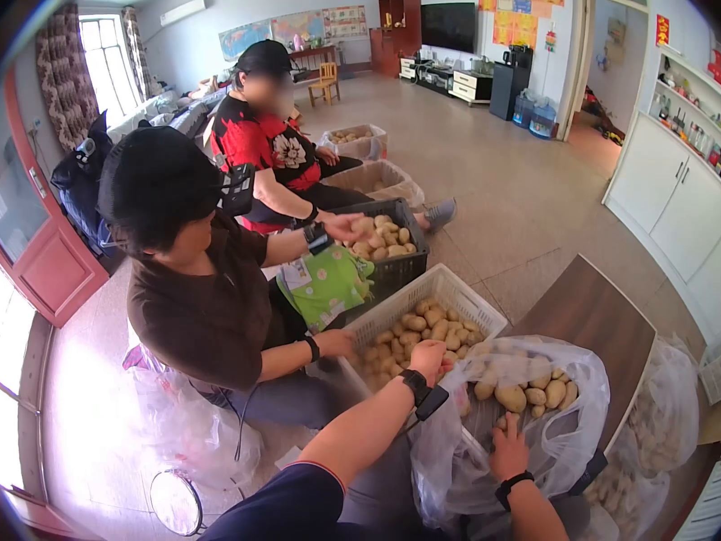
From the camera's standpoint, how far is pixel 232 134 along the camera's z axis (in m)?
0.794

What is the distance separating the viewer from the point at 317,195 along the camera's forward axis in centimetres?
123.0

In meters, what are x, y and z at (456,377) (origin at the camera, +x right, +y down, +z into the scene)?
(0.245, 0.274, 0.644)

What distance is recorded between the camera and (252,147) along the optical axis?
823 mm

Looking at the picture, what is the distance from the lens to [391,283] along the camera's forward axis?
1.015m

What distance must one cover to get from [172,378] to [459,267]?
1303mm

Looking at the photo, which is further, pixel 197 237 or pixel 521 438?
pixel 521 438

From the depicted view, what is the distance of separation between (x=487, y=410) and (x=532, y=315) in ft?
1.445

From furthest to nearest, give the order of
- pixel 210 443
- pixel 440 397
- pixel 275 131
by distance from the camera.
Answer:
pixel 275 131 > pixel 210 443 > pixel 440 397

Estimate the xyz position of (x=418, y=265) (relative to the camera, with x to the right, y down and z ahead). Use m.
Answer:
(0.214, -0.019, 1.012)

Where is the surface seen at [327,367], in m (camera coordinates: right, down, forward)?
(-0.128, 0.369, 1.014)

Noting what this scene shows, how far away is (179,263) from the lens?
40.8 cm

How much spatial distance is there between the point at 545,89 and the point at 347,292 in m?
3.338

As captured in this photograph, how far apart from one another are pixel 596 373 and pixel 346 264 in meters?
0.777

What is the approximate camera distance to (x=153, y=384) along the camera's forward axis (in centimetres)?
66.5

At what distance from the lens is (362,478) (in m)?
0.402

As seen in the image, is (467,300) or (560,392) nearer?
(560,392)

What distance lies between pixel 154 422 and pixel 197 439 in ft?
0.521

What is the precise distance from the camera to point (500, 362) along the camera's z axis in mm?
654

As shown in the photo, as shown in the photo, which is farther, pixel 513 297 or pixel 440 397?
pixel 513 297

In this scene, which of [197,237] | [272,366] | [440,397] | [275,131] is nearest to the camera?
[197,237]

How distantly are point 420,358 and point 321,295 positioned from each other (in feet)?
1.227

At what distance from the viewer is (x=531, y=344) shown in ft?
2.209
